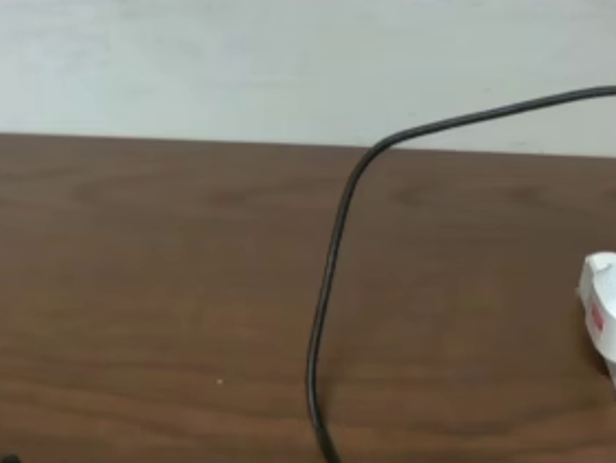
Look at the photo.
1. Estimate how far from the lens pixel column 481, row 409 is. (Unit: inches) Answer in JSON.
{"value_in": 13.1}
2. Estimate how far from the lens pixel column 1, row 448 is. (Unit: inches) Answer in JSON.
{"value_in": 13.0}
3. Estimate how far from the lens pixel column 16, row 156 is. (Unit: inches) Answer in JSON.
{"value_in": 24.0}
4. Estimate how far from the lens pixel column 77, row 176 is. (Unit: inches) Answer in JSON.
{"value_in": 22.6}
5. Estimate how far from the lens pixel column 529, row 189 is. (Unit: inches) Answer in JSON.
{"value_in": 20.8}
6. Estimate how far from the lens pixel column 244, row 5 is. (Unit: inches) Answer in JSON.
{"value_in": 22.3}
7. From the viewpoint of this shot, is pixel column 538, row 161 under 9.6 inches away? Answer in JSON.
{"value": false}
